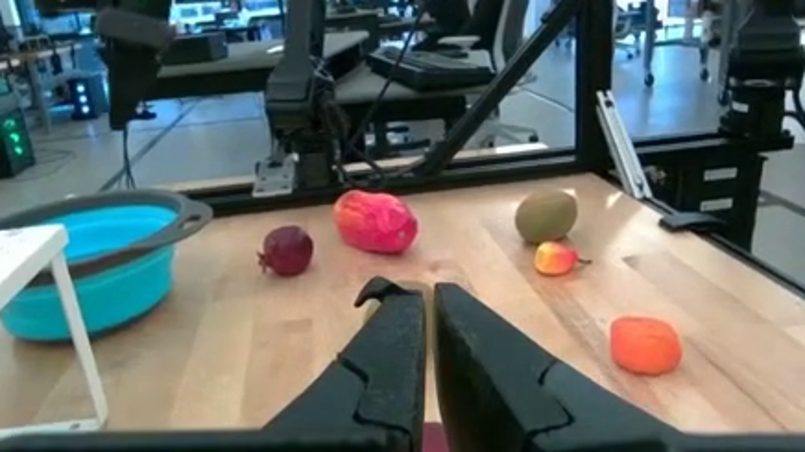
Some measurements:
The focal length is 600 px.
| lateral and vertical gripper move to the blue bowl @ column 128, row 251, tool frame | Left by 191mm and down by 133mm |
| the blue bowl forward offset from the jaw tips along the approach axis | 309mm |
